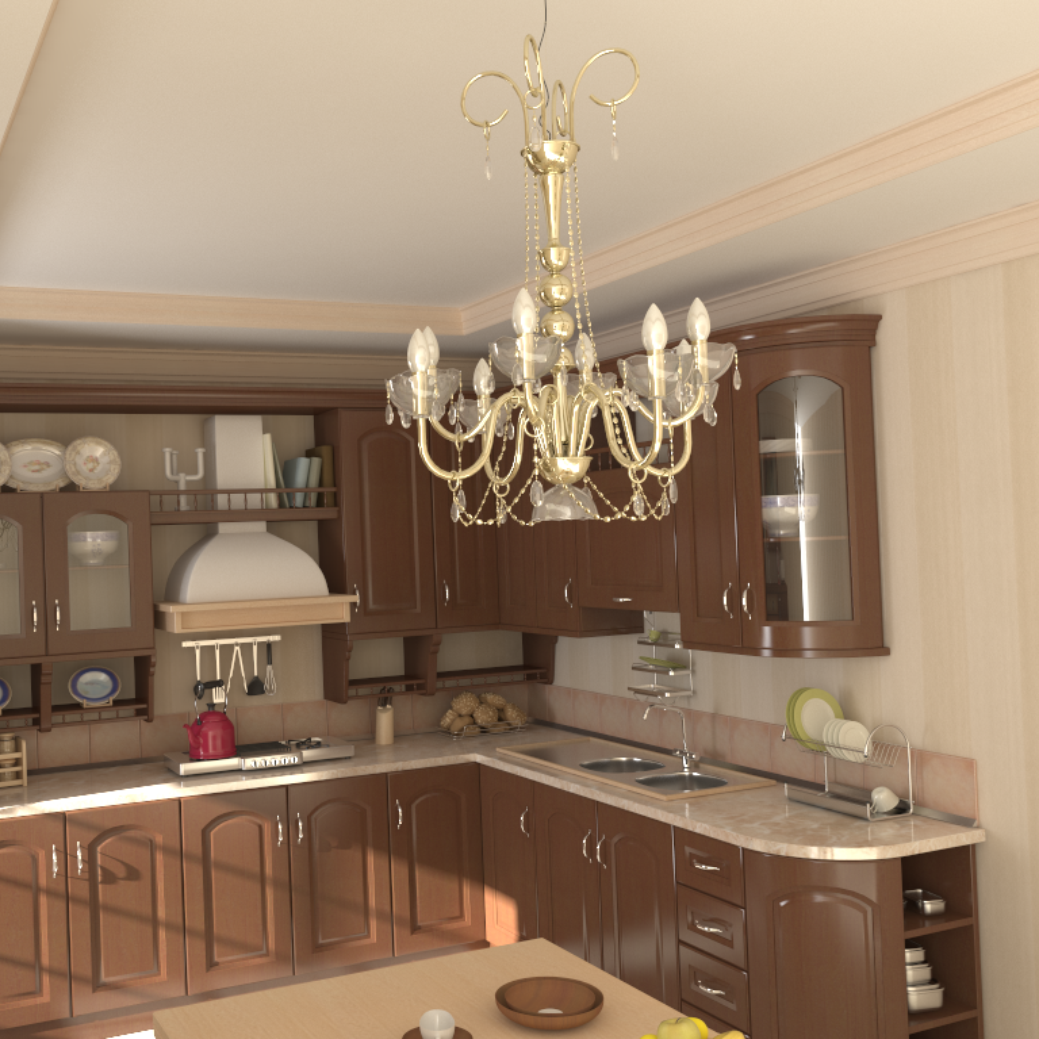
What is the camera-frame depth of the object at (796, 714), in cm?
374.4
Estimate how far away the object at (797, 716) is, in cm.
372.7
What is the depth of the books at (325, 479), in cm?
502.9
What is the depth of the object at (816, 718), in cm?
371.0
